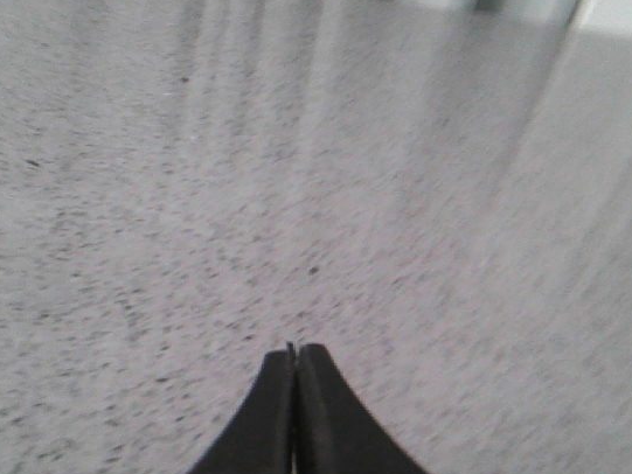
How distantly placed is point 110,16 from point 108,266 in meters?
0.28

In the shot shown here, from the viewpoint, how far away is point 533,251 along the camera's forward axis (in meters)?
0.26

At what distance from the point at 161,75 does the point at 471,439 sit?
0.27 m

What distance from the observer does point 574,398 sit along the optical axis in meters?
0.19

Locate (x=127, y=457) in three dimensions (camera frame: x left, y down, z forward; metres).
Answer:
(0.047, 0.056, 0.144)

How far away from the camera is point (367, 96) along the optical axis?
0.37m

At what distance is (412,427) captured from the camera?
6.62 inches

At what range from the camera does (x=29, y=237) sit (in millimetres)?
203

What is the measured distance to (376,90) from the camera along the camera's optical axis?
385 millimetres

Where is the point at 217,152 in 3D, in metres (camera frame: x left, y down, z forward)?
(0.048, -0.042, 0.279)

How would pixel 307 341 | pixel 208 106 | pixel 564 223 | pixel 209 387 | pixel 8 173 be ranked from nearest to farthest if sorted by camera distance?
pixel 209 387 < pixel 307 341 < pixel 8 173 < pixel 564 223 < pixel 208 106

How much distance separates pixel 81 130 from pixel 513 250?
0.21 meters

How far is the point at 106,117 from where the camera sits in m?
0.29

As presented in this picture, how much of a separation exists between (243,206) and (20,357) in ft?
0.36

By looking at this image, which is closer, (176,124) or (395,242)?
(395,242)

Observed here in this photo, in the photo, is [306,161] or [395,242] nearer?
[395,242]

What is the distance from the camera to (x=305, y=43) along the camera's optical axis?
439 mm

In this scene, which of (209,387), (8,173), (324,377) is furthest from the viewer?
(8,173)

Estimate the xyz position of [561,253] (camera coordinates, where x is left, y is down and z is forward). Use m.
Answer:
(-0.109, 0.008, 0.259)

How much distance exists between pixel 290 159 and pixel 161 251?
0.10 m

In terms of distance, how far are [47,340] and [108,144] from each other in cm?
12.4

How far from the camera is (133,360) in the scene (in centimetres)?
16.9

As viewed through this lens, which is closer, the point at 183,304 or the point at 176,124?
the point at 183,304
